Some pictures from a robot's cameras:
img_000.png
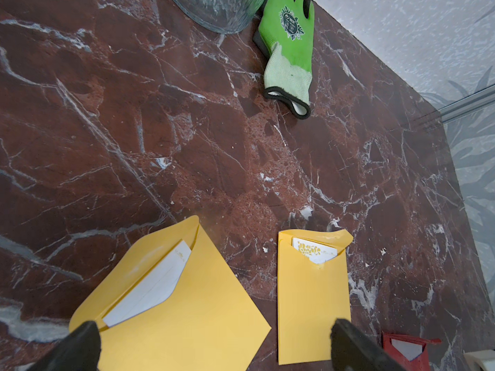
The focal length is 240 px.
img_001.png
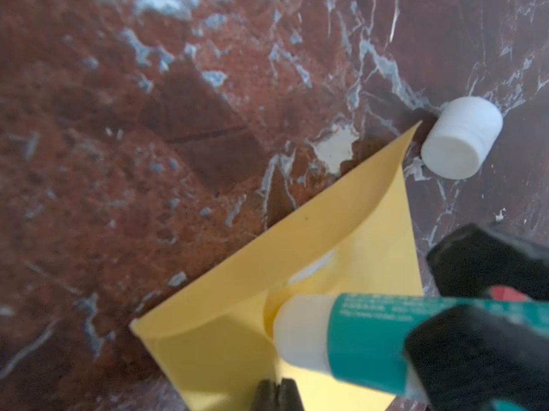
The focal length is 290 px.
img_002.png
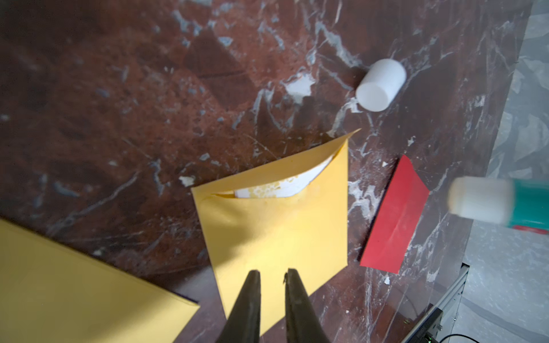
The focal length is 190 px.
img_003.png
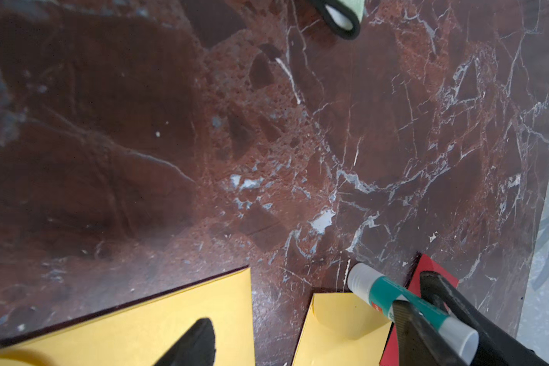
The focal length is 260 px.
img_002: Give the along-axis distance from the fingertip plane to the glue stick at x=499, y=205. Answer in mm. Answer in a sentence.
The fingertips would draw even with the glue stick at x=499, y=205 after a forward move of 12 mm.
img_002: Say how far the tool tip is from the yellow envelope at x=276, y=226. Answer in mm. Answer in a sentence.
Distance from the claw tips to the yellow envelope at x=276, y=226 is estimated at 30 mm.
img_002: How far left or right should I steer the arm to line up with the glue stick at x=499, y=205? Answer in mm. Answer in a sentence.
To line the gripper up with the glue stick at x=499, y=205, it needs to move 107 mm right.
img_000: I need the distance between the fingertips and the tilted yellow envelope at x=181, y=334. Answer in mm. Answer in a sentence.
Measured from the fingertips, the tilted yellow envelope at x=181, y=334 is 89 mm away.
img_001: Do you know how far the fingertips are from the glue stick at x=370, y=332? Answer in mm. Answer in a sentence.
The Euclidean distance from the gripper fingertips to the glue stick at x=370, y=332 is 43 mm.
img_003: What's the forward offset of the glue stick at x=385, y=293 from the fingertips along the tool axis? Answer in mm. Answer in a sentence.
Along where the gripper points, the separation between its tips and the glue stick at x=385, y=293 is 69 mm.
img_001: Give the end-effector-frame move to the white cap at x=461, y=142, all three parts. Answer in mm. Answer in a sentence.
Reaching the white cap at x=461, y=142 means the fingers travel 72 mm right, 66 mm up and 53 mm forward.
